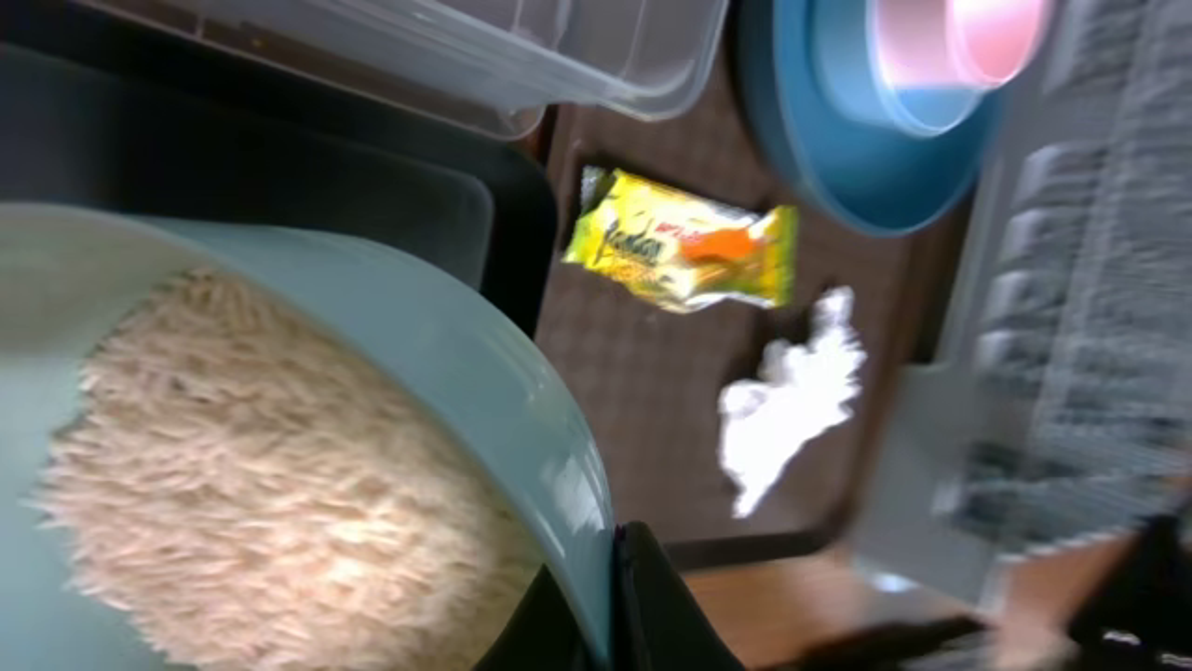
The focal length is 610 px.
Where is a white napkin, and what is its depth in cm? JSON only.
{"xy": [785, 409], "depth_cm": 34.5}
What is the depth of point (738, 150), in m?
0.325
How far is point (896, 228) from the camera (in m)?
0.330
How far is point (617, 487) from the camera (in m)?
0.326
